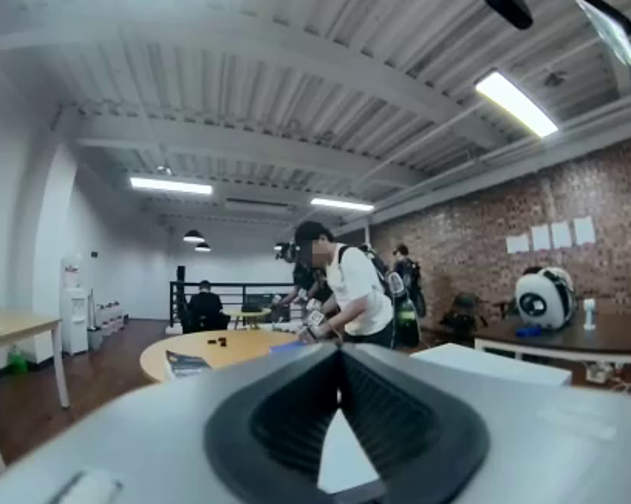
Operator: Any idea how far the point at (155, 160) is from the point at (189, 144)?
(A) 3 ft
(B) 4 ft
(C) 6 ft
(D) 2 ft
Robot: B
Operator: What's farther from the viewpoint: the point at (187, 163) or the point at (438, 59)?
(A) the point at (187, 163)
(B) the point at (438, 59)
Robot: A
Operator: Please compare the point at (300, 17) and the point at (186, 116) and say which is nearer to the camera.
(A) the point at (186, 116)
(B) the point at (300, 17)
Robot: B
Operator: From the camera, how far is the point at (144, 147)?
(A) 4 ft
(B) 7 ft
(C) 2 ft
Robot: B
Operator: I'm trying to figure out if the point at (189, 144) or the point at (155, 160) is closer to the camera. Which?
(A) the point at (189, 144)
(B) the point at (155, 160)
Robot: A
Operator: Any idea how far the point at (186, 116) is from the point at (300, 17)?
(A) 6 ft
(B) 8 ft
Robot: A
